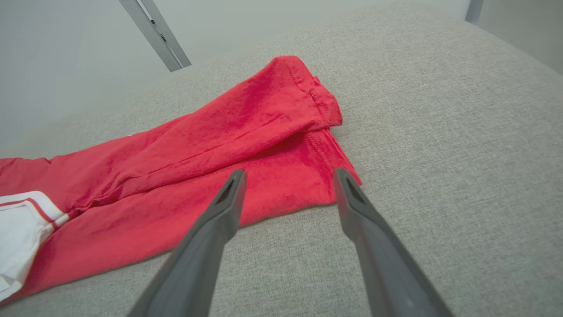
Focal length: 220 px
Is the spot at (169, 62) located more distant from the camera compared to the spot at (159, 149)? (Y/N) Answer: Y.
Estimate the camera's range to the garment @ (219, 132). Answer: 20.1cm.
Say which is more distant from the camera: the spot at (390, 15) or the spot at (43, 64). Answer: The spot at (43, 64).
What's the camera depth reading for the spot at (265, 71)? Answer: 20.5cm.
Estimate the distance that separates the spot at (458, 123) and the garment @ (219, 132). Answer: 20.9cm.
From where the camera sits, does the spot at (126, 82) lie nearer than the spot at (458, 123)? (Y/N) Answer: N.
